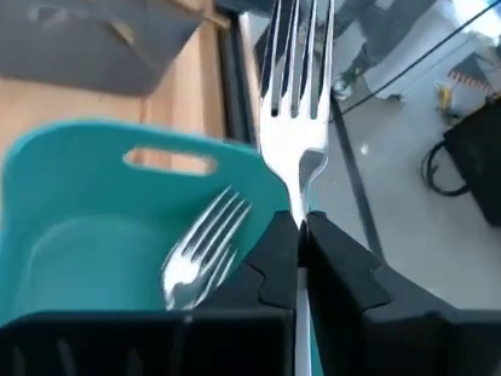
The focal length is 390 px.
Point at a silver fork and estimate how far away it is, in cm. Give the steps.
Position in the image: (201, 255)
Endpoints: (164, 304), (248, 203)
Apparent span = √((248 - 164)² + (304 - 203)²) = 131 px
True span ≈ 7.0 cm
Distance from the camera = focal length · true span / apparent span = 390 · 7.0 / 131 = 20.8 cm
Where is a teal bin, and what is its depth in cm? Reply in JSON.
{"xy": [96, 212], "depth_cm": 21.3}
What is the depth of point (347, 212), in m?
1.53
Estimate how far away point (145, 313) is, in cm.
3.6
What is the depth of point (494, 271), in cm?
179.3
